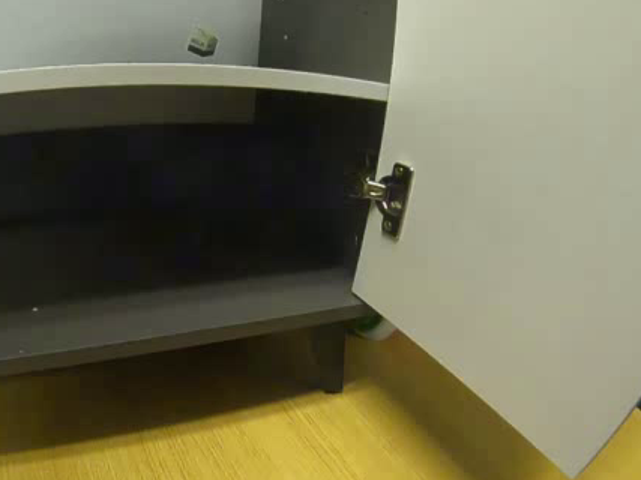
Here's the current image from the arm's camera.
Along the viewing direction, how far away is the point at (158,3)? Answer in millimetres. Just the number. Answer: 441
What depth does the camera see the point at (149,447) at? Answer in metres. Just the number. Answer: 0.320
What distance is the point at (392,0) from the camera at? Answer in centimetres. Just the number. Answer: 32.5
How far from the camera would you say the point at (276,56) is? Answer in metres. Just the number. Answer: 0.487
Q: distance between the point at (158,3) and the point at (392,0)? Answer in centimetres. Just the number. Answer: 26.1
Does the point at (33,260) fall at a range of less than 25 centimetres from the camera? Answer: No
